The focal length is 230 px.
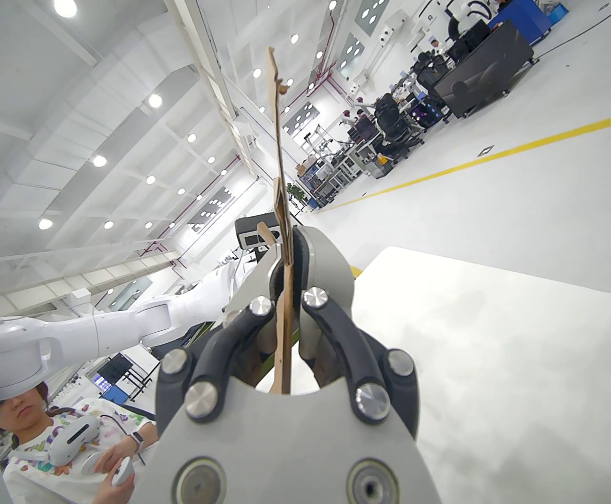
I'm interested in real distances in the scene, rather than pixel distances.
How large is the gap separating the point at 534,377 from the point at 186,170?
22.065 ft

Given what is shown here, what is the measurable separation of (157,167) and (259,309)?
6.00m

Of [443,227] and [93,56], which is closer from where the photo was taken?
[443,227]

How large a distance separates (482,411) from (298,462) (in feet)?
0.96

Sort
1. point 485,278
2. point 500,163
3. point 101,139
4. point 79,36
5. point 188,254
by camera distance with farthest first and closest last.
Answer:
point 188,254 > point 101,139 > point 79,36 > point 500,163 > point 485,278

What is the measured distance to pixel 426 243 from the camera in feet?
5.29

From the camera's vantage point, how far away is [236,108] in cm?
509.1

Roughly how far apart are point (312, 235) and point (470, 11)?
142.88 inches

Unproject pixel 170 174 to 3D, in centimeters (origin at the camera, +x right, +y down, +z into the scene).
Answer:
(-317.0, -155.3, 542.9)

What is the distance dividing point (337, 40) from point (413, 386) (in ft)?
25.69

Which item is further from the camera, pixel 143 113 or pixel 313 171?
pixel 313 171

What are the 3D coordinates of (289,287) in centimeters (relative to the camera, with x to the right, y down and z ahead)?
(-0.5, 2.3, 10.9)

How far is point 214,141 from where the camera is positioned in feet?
19.30

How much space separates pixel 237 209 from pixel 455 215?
594.4 cm

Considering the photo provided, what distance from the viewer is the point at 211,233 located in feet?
21.24

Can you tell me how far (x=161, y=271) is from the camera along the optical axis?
6.08m

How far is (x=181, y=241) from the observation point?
6579 mm

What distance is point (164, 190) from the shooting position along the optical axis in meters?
5.64

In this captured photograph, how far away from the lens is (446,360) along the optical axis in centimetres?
29.2

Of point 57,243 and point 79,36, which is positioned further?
point 57,243

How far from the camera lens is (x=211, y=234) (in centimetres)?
647.4

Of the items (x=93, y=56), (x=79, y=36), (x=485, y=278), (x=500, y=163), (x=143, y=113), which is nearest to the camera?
(x=485, y=278)

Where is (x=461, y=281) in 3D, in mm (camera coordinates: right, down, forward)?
(267, 70, 362)
